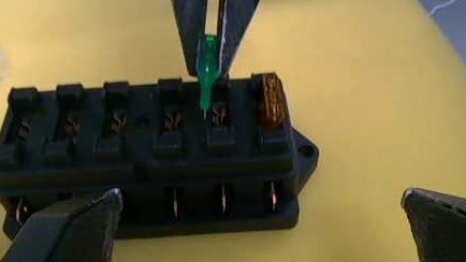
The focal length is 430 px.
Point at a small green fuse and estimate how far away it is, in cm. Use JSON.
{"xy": [208, 73], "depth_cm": 12.0}
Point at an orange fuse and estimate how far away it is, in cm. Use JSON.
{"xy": [270, 101], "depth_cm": 12.1}
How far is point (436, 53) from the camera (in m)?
0.182
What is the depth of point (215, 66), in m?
0.120
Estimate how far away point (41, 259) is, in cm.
6.6
